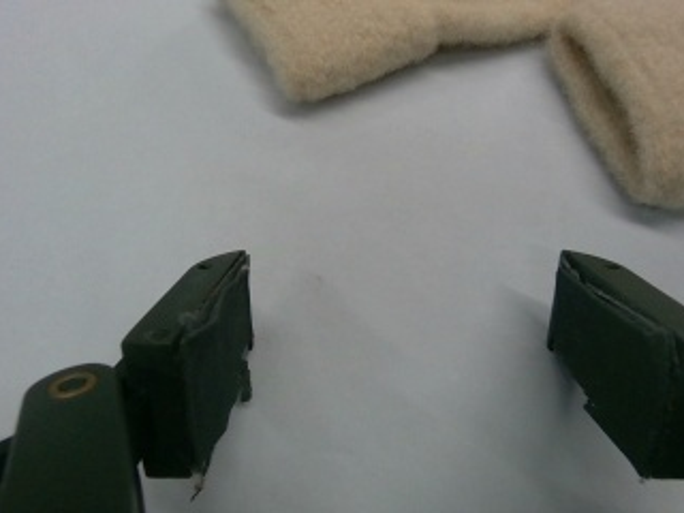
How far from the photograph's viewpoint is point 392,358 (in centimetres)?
10.8

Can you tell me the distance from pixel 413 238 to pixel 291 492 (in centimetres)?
6.7

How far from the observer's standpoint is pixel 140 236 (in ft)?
0.42

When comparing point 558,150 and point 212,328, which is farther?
point 558,150

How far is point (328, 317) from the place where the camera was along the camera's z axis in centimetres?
11.4

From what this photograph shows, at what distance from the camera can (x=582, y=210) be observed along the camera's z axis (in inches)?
4.92

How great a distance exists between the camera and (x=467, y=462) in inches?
3.81

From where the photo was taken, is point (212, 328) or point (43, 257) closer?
point (212, 328)

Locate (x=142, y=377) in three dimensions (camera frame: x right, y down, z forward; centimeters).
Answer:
(-2.7, 1.6, 6.4)

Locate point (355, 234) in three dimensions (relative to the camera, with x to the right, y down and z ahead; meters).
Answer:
(0.004, -0.006, 0.125)

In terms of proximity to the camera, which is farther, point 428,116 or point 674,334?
point 428,116

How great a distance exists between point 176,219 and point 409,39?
8.8 cm

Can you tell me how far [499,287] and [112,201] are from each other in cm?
10.9

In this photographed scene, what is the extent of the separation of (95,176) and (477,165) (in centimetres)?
11.2

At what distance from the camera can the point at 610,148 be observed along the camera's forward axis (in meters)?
0.13

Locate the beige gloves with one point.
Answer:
(511,18)

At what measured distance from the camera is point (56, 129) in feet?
0.49

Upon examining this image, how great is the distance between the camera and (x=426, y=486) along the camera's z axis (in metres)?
0.10
